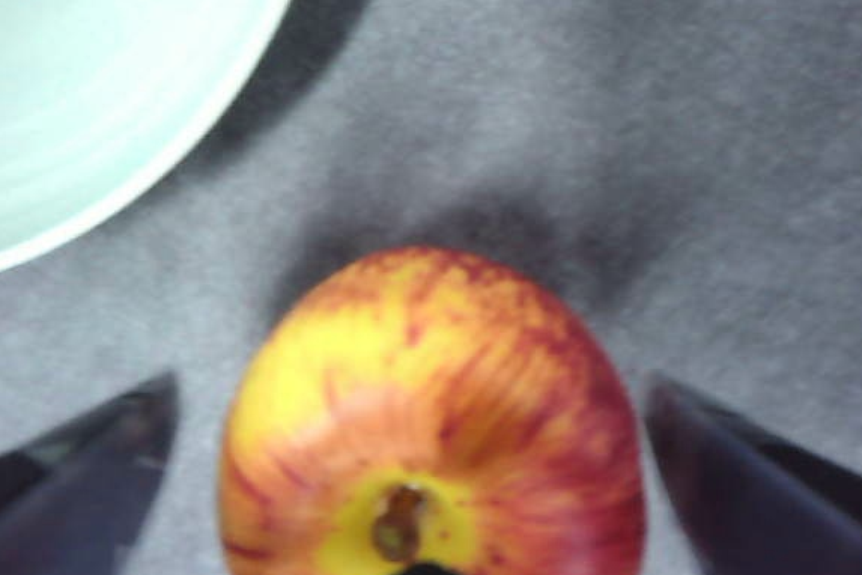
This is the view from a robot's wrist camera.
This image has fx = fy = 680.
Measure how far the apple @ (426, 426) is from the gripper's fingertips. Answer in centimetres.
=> 4.4 cm
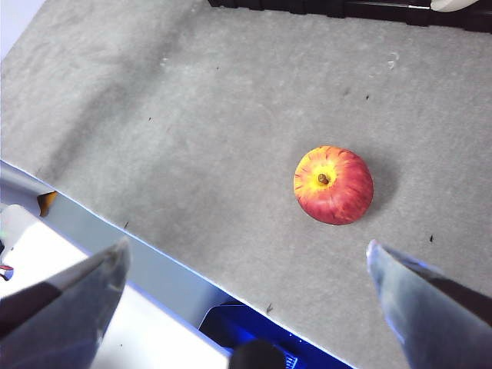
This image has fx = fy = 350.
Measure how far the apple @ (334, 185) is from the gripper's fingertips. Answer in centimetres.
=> 17.9 cm
